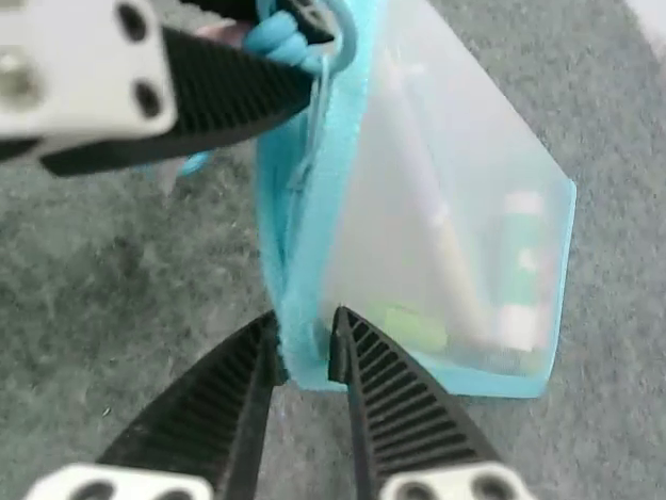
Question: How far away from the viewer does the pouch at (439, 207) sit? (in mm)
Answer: 255 mm

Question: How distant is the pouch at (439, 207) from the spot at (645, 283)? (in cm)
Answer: 15.7 cm

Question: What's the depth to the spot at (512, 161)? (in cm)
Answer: 29.2 cm

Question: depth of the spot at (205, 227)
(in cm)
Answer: 21.5 cm

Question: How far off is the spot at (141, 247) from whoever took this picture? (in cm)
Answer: 20.5 cm

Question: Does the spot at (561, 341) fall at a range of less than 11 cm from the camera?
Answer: No

